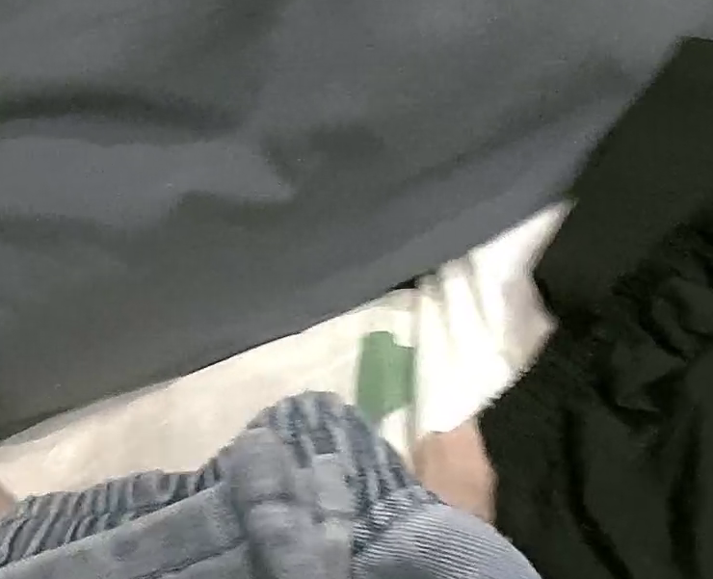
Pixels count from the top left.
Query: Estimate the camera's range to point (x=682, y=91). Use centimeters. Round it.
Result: Point (x=682, y=91) sits about 26 cm away.
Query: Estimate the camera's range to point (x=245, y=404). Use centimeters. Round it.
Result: Point (x=245, y=404) sits about 30 cm away.
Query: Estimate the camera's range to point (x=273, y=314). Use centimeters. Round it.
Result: Point (x=273, y=314) sits about 31 cm away.
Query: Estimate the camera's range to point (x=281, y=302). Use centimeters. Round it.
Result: Point (x=281, y=302) sits about 31 cm away.
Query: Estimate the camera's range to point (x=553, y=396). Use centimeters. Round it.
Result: Point (x=553, y=396) sits about 24 cm away.
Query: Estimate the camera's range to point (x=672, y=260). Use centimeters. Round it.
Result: Point (x=672, y=260) sits about 24 cm away.
